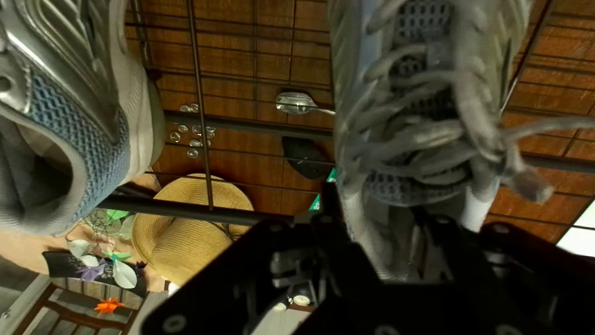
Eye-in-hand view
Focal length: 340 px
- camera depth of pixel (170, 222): 73.0 centimetres
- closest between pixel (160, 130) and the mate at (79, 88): the mate at (79, 88)
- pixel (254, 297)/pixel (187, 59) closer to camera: pixel (254, 297)
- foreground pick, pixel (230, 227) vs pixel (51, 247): pixel (230, 227)
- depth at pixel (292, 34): 51.7 centimetres
